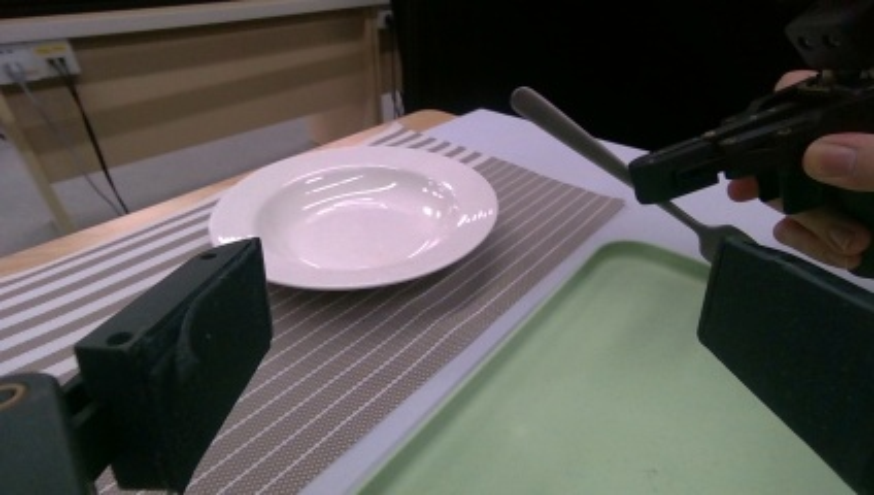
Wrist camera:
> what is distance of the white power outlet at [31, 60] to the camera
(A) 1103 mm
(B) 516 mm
(A) 1103 mm
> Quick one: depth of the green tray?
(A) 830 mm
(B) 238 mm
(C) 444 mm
(B) 238 mm
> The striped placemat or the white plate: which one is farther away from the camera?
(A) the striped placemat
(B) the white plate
(B) the white plate
